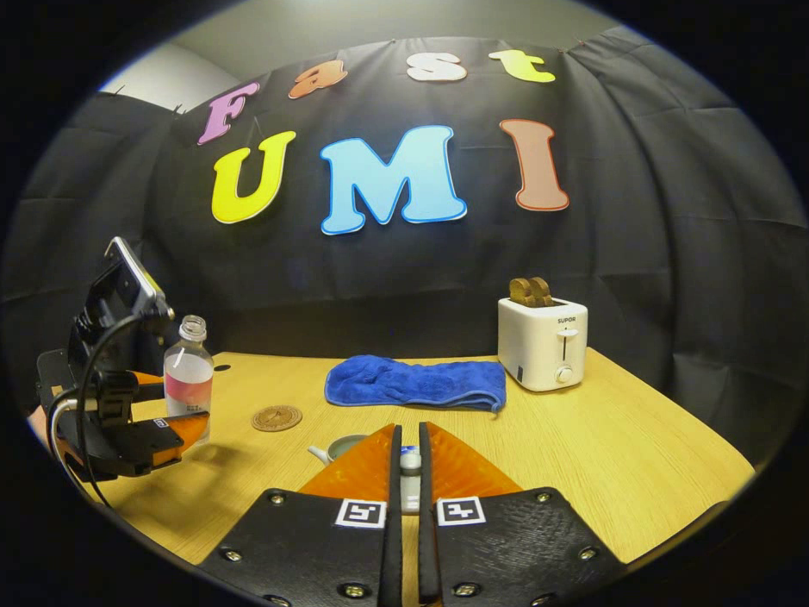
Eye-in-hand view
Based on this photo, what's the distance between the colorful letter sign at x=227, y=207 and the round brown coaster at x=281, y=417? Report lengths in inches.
27.6
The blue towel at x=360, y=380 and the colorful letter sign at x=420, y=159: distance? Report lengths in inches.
23.3
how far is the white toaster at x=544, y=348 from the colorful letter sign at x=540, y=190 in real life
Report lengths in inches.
17.7
